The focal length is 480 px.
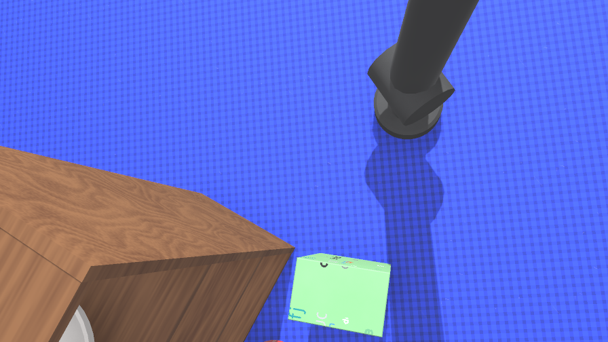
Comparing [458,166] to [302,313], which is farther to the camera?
[458,166]

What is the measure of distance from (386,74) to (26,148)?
580mm

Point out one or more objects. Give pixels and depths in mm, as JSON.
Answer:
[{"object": "box", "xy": [340, 293], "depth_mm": 472}]

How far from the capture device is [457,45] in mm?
651

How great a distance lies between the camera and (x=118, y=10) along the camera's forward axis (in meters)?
0.757

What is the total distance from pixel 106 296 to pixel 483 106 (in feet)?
1.659

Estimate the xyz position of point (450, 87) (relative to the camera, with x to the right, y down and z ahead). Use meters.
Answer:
(0.157, -0.089, 0.514)

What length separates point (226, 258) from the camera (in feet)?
1.273

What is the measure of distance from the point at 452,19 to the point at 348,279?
258mm

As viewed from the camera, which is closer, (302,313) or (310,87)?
(302,313)

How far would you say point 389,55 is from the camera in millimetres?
518

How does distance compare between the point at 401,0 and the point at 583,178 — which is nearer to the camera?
the point at 583,178

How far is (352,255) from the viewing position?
2.093 ft

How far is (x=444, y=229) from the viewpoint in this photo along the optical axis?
24.45 inches

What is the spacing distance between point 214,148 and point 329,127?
0.557 feet

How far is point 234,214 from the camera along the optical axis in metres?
0.649

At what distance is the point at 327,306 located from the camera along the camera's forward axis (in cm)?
47.3

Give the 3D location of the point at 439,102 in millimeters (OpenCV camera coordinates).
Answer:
(153, -78, 541)
